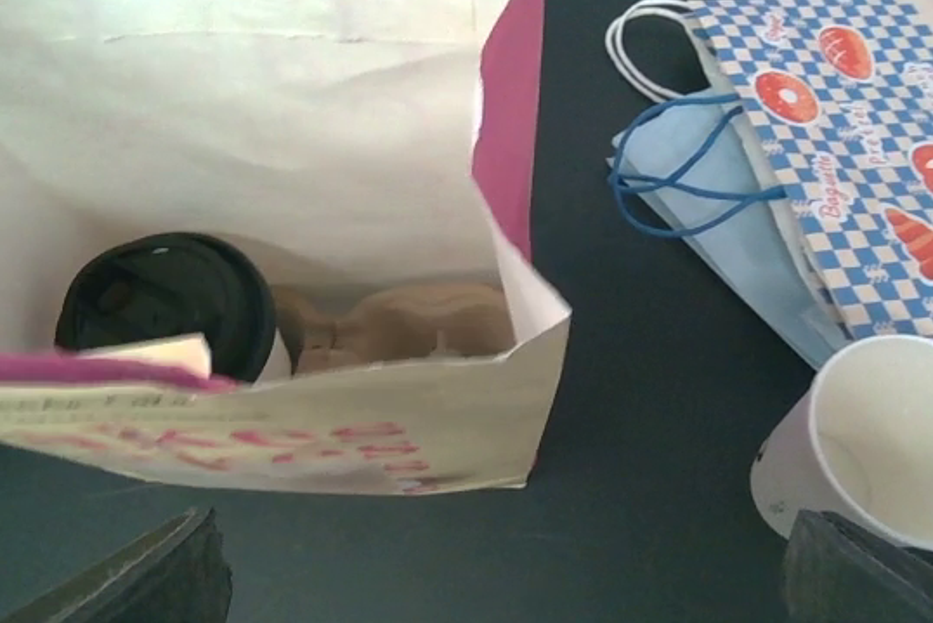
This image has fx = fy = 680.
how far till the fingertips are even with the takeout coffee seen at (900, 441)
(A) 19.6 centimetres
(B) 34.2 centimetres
(A) 19.6 centimetres
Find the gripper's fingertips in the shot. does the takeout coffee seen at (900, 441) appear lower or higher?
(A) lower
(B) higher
(B) higher
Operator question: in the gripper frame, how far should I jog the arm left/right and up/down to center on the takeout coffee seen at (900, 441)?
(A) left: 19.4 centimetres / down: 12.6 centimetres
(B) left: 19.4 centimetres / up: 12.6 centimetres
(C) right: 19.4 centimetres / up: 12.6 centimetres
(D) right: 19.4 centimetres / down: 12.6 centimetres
(D) right: 19.4 centimetres / down: 12.6 centimetres
